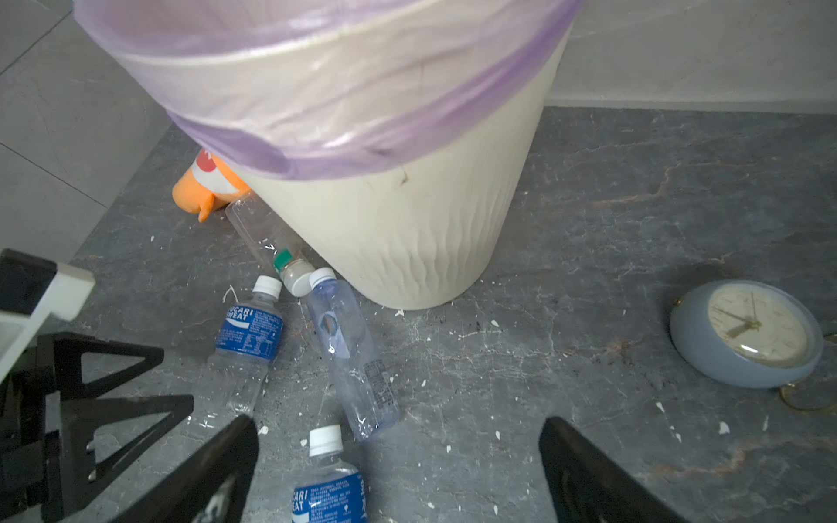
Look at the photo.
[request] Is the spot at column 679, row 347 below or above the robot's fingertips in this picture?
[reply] Above.
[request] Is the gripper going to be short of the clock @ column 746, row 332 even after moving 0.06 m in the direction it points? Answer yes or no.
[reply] Yes.
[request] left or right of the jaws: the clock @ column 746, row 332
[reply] Right.
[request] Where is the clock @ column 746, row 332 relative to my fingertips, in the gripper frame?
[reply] 0.293 m to the right; 0.073 m down; 0.130 m forward.
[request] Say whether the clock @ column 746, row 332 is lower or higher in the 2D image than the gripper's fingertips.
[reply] Higher.
